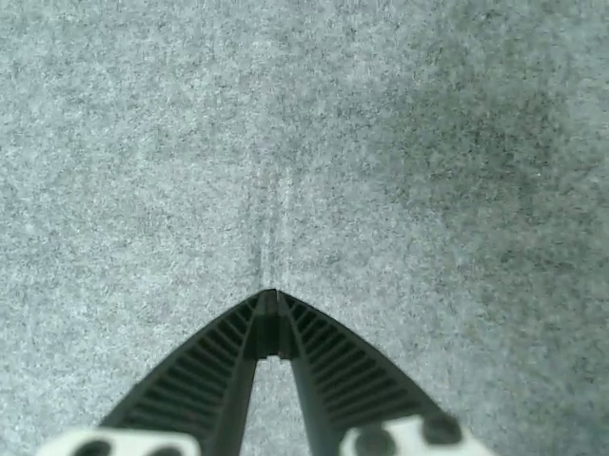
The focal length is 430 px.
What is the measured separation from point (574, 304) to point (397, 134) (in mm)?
129

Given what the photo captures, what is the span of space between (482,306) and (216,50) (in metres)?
0.200

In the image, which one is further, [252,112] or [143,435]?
[252,112]

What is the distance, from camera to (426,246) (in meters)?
0.232

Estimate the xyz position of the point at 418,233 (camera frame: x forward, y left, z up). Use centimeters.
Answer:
(23.2, -6.3, -0.2)

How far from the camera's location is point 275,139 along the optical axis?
0.235m

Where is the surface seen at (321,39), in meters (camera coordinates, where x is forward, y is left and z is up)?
(0.229, -0.010, 0.101)

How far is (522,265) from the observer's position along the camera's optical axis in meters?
0.228

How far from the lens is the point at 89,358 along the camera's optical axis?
0.257 m

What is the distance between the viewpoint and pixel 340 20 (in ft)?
0.745

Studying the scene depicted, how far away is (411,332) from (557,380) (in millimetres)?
81

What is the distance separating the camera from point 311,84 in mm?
231

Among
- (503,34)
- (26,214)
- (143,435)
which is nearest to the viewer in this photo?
(143,435)

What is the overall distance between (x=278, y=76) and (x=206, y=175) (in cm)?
6.7

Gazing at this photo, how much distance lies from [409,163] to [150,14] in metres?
0.164

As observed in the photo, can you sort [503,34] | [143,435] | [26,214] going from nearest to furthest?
[143,435] < [503,34] < [26,214]

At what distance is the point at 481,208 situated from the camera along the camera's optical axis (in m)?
0.228

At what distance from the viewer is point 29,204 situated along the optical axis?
0.832ft

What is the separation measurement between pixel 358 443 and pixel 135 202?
0.686 feet

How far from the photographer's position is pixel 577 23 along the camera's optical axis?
0.709ft

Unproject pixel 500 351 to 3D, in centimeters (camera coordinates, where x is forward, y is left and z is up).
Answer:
(23.3, -10.7, -6.7)

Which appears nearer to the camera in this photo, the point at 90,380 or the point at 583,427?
the point at 583,427
